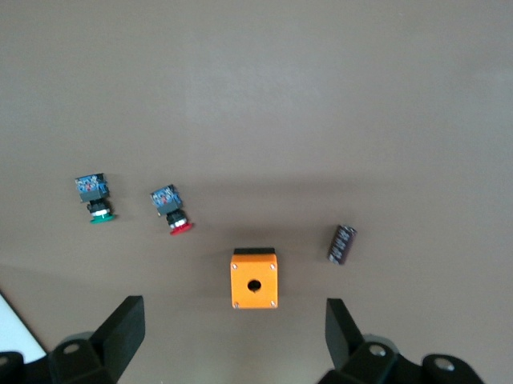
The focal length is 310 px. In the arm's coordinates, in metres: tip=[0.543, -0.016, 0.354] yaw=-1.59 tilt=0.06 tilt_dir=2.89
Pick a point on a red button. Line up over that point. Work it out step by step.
Red button: pixel (172, 211)
Spot straight below the gripper: (252, 192)
Offset right in the image ≈ -0.129 m
Offset up in the image ≈ -0.026 m
Image right, in the arm's axes = (cos(yaw), sin(yaw)) = (cos(-1.59), sin(-1.59)) = (-0.019, -1.000)
Image up, in the arm's axes = (-sin(yaw), cos(yaw)) = (1.000, -0.019)
Move = offset right × image right + offset up × image up = -0.129 × (-0.019, -1.000) + (-0.026) × (1.000, -0.019) = (-0.024, 0.129) m
Target = tip + move = (0.543, -0.016) + (-0.024, 0.129) = (0.519, 0.113) m
Distance to move = √((-0.024)² + 0.129²) = 0.131 m
Lined up already (within 0.02 m)? 0.131 ≥ 0.02, so no
